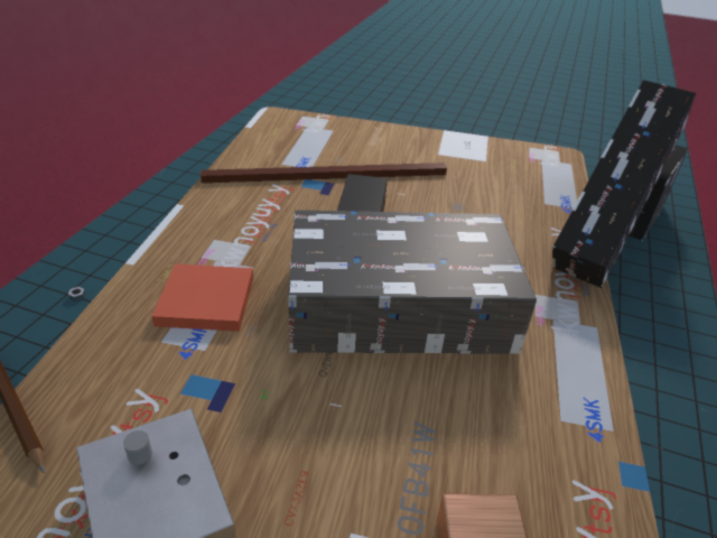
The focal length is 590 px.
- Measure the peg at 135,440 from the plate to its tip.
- 1 cm
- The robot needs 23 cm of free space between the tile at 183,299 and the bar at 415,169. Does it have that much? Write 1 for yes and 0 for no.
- 0
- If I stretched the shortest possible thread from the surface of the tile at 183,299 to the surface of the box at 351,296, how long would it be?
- 3 cm
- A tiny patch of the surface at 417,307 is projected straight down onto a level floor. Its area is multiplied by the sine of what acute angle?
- 0°
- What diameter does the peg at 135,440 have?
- 1 cm
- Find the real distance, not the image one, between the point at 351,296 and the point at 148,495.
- 16 cm
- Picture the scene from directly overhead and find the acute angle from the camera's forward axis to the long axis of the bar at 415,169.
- 78°
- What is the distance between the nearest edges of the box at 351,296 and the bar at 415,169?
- 13 cm
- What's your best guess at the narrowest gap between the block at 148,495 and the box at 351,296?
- 9 cm
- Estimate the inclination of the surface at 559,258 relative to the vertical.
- 34°
